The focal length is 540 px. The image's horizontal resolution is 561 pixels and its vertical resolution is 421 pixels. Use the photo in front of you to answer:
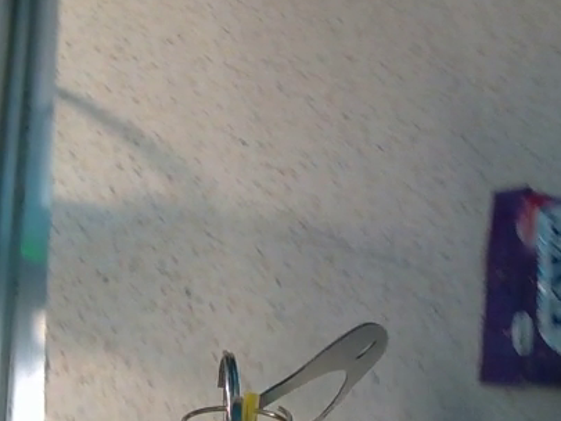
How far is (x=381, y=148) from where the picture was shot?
40.3cm

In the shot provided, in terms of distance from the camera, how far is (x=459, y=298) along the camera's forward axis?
13.74 inches

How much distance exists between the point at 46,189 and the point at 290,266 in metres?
0.17

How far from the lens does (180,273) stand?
33.8 cm

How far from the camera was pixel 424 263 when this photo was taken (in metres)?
0.36

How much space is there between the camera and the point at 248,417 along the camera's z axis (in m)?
0.09

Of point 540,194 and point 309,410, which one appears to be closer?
point 309,410

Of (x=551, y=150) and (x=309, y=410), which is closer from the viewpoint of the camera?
(x=309, y=410)

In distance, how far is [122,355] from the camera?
30.7cm

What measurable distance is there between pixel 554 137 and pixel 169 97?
0.29m

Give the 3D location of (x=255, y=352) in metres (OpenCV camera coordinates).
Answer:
(-0.015, 0.084, 0.317)

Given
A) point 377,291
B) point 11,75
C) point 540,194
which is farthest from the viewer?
point 11,75

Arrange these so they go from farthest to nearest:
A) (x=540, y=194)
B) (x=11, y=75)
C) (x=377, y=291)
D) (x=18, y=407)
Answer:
1. (x=11, y=75)
2. (x=540, y=194)
3. (x=377, y=291)
4. (x=18, y=407)

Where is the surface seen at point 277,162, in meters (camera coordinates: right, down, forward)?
(-0.003, -0.033, 0.389)

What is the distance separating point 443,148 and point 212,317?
0.691ft

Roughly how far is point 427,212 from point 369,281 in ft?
0.23

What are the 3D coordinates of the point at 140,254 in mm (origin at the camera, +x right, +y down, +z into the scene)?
(-90, 28, 342)

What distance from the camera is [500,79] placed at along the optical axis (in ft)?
1.48

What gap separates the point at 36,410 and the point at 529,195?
334 mm

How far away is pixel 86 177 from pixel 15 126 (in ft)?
0.24

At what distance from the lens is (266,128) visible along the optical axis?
403 mm

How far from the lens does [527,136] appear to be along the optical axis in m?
0.42

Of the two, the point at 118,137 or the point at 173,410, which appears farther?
the point at 118,137
